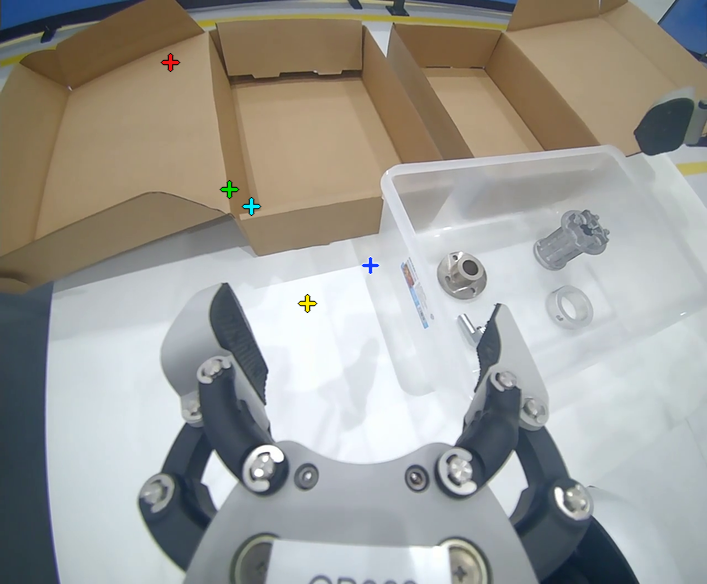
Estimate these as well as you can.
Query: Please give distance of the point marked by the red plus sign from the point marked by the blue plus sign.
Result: 344 millimeters.
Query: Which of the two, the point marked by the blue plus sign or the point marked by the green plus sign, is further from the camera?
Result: The point marked by the blue plus sign.
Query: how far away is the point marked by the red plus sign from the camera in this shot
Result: 295 millimeters.
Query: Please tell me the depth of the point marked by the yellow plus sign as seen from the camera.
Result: 270 millimeters.
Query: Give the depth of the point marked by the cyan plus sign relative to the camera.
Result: 296 millimeters.
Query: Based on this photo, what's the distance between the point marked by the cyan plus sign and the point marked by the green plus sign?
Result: 63 millimeters.
